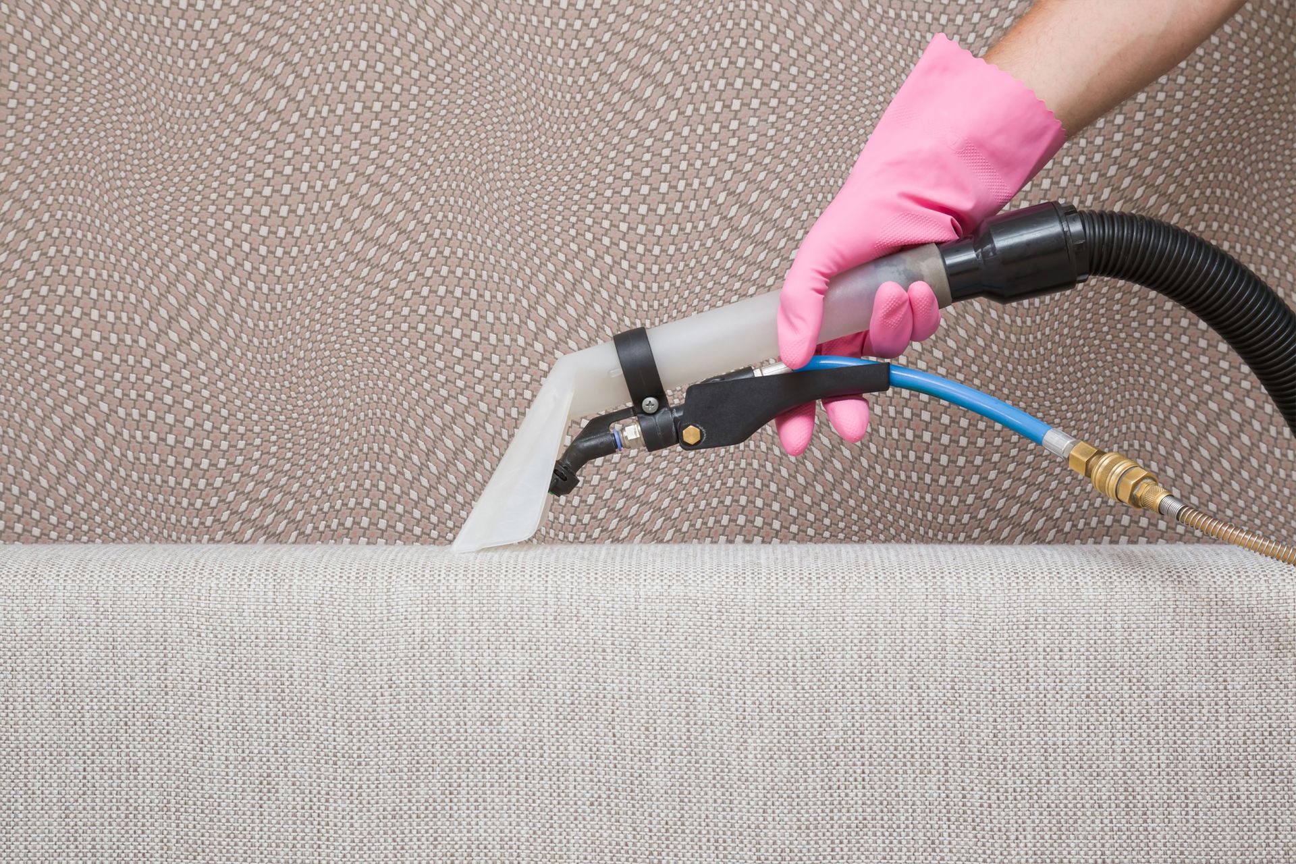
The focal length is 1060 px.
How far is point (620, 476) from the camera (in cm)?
81.9
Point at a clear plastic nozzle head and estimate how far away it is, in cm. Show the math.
Position in the image: (677, 369)
Edges: (451, 548), (929, 245)
Size in the image = √((929 - 451)² + (548 - 245)²) = 566 px
Physical size ≈ 31.5 cm
Depth = focal length × physical size / size in the image = 1060 × 31.5 / 566 = 59.0 cm
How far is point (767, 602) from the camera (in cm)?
52.0
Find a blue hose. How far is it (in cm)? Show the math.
Position in the image: (946, 394)
Edges: (811, 358), (1050, 428)
Size in the image = √((1050 - 811)² + (428 - 358)²) = 249 px
Physical size ≈ 13.3 cm
Depth = focal length × physical size / size in the image = 1060 × 13.3 / 249 = 56.6 cm
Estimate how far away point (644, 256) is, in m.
0.840
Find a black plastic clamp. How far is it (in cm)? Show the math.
Position in the image: (646, 389)
Edges: (628, 331), (664, 447)
Size in the image = √((664 - 628)² + (447 - 331)²) = 121 px
Physical size ≈ 6.7 cm
Depth = focal length × physical size / size in the image = 1060 × 6.7 / 121 = 58.7 cm
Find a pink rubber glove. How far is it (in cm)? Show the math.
Position in the image: (911, 204)
Edges: (779, 437), (997, 71)
Size in the image = √((997 - 779)² + (437 - 71)²) = 426 px
Physical size ≈ 25.1 cm
Depth = focal length × physical size / size in the image = 1060 × 25.1 / 426 = 62.5 cm
